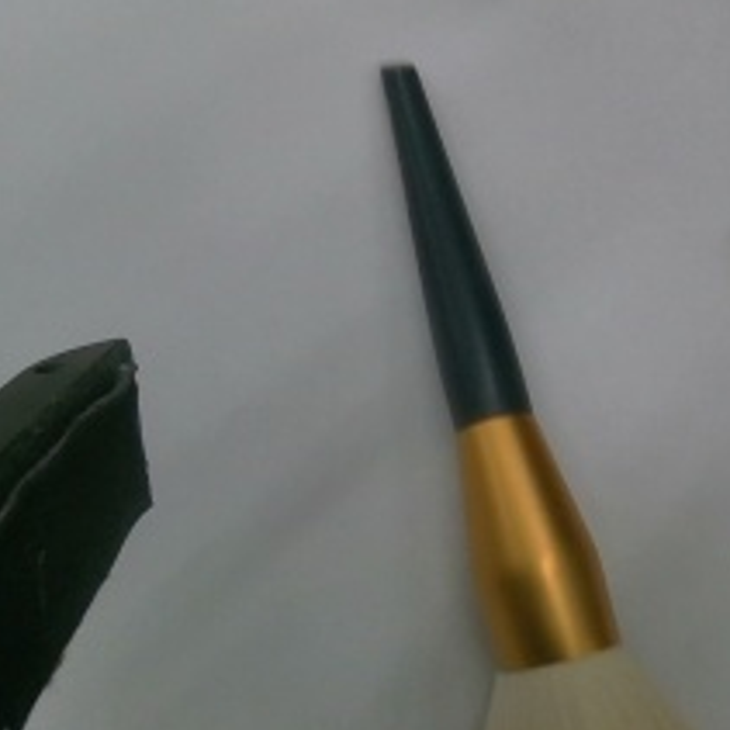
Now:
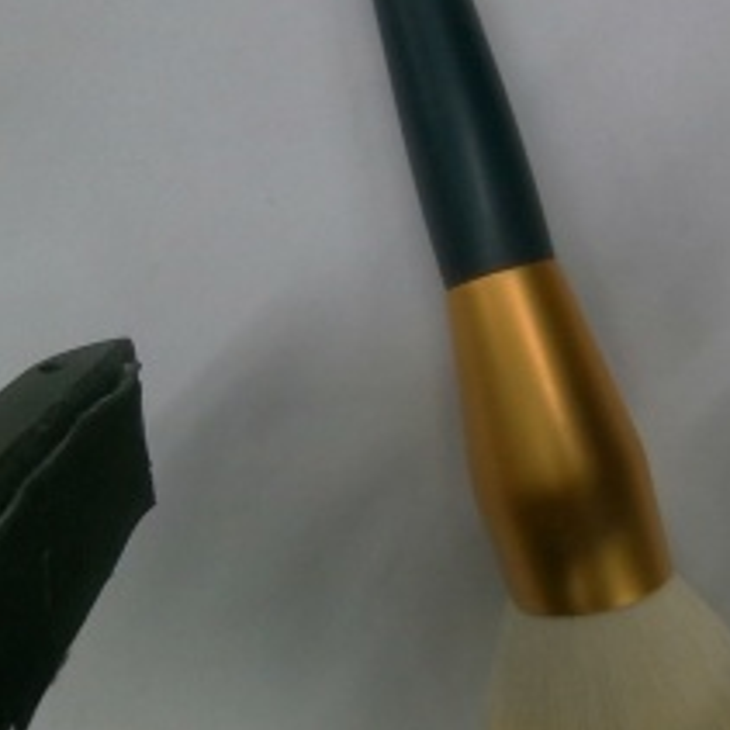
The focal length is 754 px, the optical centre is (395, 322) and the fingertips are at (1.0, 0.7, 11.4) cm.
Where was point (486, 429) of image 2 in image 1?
[483, 529]
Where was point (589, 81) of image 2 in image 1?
[555, 303]
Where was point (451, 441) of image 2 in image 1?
[450, 556]
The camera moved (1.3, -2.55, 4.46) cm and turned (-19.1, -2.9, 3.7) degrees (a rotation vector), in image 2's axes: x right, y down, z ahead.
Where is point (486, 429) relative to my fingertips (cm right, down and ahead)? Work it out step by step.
In image 1: (483, 529)
Lens distortion: small
With the camera's turn undone = (483, 529) rotated by (19.1, 2.9, -3.7) degrees = (524, 266)
Disparity in y = 266 - 429 = -163 px
Pixels from centre = 266 - 322 = -56 px
Depth = (focal length · move down - pixels from centre · move ahead) / disparity = (754 · (-2.55) - (-56) · 4.46) / (-163) = (-1922.7 - (-249.76)) / (-163) = -1672.94 / (-163) = 10.3 cm
Right of the camera = (x - centre x) · depth / focal length = (486 - 395) · 10.3 / 754 = 1.2 cm
Down from the camera = (y - centre y) · depth / focal length = (429 - 322) · 10.3 / 754 = 1.5 cm
Offset = (right, down, depth) - fingertips = (1.2, 1.5, 10.3) - (1.0, 0.7, 11.4) = (0.2, 0.8, -1.1) cm
Between the fingers? yes
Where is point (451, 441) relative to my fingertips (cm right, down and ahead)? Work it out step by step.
In image 1: (450, 556)
Lens distortion: small
With the camera's turn undone = (450, 556) rotated by (19.1, 2.9, -3.7) degrees = (492, 293)
Disparity in y = 293 - 441 = -148 px
Pixels from centre = 293 - 322 = -29 px
Depth = (focal length · move down - pixels from centre · move ahead) / disparity = (754 · (-2.55) - (-29) · 4.46) / (-148) = (-1922.7 - (-129.34)) / (-148) = -1793.36 / (-148) = 12.1 cm
Right of the camera = (x - centre x) · depth / focal length = (451 - 395) · 12.1 / 754 = 0.9 cm
Down from the camera = (y - centre y) · depth / focal length = (441 - 322) · 12.1 / 754 = 1.9 cm
Offset = (right, down, depth) - fingertips = (0.9, 1.9, 12.1) - (1.0, 0.7, 11.4) = (-0.1, 1.2, 0.7) cm
Between the fingers? maybe
